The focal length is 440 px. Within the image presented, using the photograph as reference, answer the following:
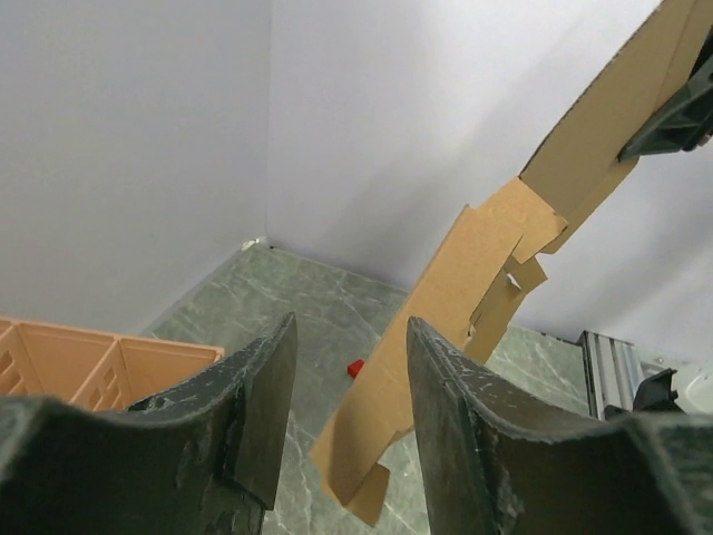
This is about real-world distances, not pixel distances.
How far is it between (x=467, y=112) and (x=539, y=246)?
618mm

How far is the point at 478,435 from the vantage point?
2.94 inches

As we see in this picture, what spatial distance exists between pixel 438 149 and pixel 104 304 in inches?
23.56

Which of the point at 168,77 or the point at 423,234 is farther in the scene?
the point at 423,234

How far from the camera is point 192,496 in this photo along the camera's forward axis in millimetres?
71

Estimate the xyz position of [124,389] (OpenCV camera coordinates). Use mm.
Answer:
(-190, 98, 356)

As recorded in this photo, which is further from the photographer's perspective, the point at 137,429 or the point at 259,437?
the point at 259,437

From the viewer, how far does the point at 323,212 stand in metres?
0.924

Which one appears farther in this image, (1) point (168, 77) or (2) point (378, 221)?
(2) point (378, 221)

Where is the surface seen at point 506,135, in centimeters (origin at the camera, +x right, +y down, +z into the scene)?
(25.4, -22.8, 73.2)

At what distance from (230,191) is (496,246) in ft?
2.365

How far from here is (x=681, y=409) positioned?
1.697 feet

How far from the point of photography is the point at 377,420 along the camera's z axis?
189 mm

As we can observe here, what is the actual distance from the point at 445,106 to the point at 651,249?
1.413 feet

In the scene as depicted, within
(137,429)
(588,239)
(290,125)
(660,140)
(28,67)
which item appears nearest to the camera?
(137,429)

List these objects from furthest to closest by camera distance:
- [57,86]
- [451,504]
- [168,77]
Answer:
1. [168,77]
2. [57,86]
3. [451,504]

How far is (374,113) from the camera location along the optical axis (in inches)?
30.92

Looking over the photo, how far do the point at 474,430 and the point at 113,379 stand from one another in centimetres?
34.1

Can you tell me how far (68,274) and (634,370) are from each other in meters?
0.923

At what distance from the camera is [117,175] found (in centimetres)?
57.8

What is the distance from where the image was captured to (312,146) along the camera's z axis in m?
0.859

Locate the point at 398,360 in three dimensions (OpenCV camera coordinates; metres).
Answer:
(0.018, 0.039, 0.189)

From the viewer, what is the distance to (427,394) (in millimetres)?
115
